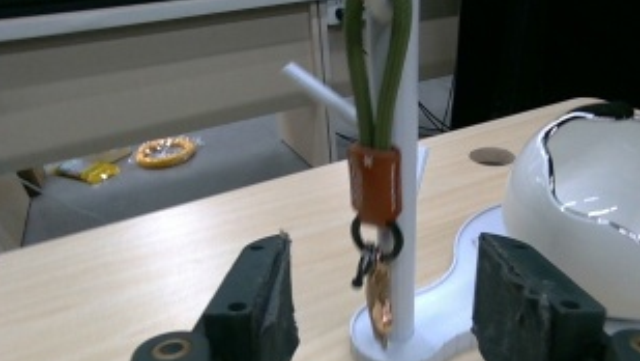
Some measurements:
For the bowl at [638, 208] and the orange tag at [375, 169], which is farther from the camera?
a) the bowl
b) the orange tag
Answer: a
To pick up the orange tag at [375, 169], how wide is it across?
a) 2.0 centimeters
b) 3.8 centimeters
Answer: a
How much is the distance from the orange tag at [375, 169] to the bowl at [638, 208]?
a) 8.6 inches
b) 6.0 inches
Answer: a
